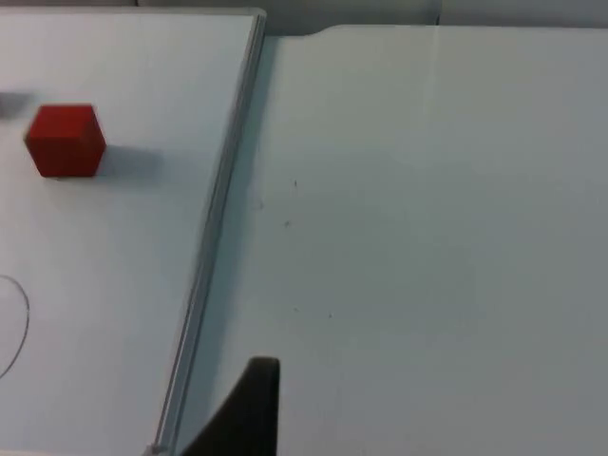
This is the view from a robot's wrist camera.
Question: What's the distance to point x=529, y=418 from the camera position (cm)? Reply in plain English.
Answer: Point x=529, y=418 is at a depth of 39.1 cm.

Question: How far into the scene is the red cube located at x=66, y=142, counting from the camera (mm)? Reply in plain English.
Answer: From where the picture was taken, the red cube located at x=66, y=142 is about 520 mm away.

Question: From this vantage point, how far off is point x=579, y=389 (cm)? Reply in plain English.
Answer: Relative to the camera, point x=579, y=389 sits at a depth of 40.3 cm.

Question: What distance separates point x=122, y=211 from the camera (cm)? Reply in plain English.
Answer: Point x=122, y=211 lies at roughly 52.1 cm from the camera.

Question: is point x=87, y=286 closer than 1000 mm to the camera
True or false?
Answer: True.

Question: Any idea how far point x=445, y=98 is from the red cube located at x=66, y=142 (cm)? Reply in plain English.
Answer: Measured in 3D, the distance from point x=445, y=98 to the red cube located at x=66, y=142 is 38.4 cm.

